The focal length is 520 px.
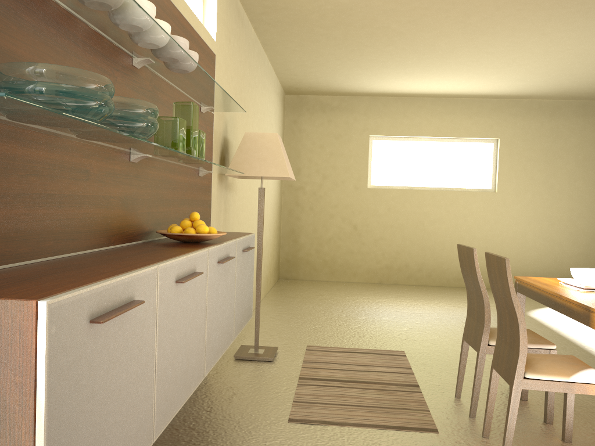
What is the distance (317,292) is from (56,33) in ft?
19.5

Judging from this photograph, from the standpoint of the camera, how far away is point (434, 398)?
3.37 metres

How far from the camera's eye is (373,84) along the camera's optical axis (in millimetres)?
7401

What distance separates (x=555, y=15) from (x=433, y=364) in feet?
10.6

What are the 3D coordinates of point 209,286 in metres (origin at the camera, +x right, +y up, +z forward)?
(-0.39, -0.28, 2.26)

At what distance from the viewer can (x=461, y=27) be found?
4947 millimetres

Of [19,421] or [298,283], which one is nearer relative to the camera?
[19,421]

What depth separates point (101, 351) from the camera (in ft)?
4.07

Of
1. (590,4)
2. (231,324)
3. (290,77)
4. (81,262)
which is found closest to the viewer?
(81,262)

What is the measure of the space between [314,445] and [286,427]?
256 millimetres

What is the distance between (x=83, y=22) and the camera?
1.76m

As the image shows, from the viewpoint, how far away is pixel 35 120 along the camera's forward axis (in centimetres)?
129

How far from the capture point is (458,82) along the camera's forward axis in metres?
7.13

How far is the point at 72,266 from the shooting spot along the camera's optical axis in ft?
4.89

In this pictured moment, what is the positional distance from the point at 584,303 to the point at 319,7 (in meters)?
3.31

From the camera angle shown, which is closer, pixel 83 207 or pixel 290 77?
pixel 83 207

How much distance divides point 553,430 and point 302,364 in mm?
1765

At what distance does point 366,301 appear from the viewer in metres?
6.76

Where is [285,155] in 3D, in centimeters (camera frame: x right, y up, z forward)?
(-10, 52, 403)

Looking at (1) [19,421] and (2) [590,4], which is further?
(2) [590,4]

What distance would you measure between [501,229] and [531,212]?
0.53 m

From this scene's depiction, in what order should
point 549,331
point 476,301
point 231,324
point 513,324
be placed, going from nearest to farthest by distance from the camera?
point 513,324
point 231,324
point 476,301
point 549,331

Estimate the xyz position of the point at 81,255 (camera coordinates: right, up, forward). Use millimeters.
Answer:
(-747, -111, 1778)
